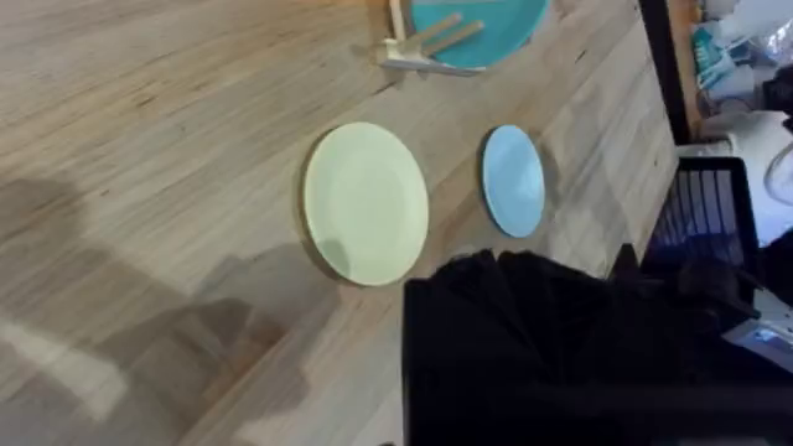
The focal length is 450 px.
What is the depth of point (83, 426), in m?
0.20
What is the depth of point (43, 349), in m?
0.19
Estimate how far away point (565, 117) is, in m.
0.57
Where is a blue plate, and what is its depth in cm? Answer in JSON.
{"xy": [513, 180], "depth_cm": 46.2}
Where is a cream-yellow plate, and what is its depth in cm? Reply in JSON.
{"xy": [364, 190], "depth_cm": 32.1}
